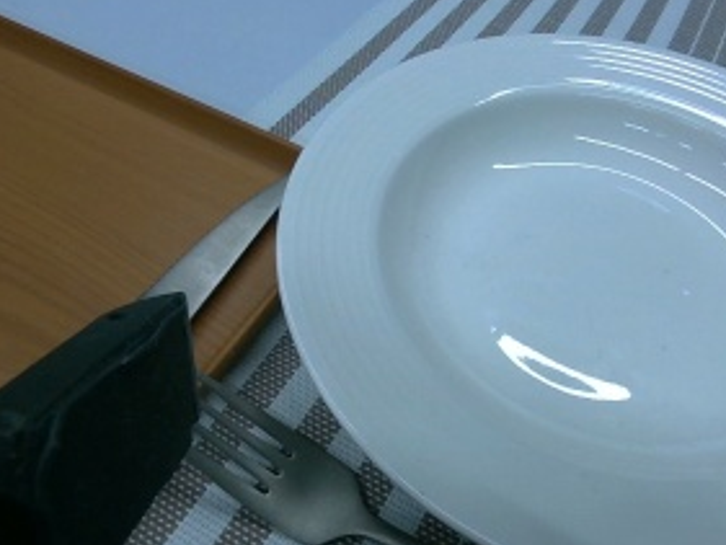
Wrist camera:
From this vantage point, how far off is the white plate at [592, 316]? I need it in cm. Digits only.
18.1
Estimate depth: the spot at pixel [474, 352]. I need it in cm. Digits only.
17.4
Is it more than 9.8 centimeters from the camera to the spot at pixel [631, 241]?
Yep
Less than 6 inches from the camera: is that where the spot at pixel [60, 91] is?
Nope
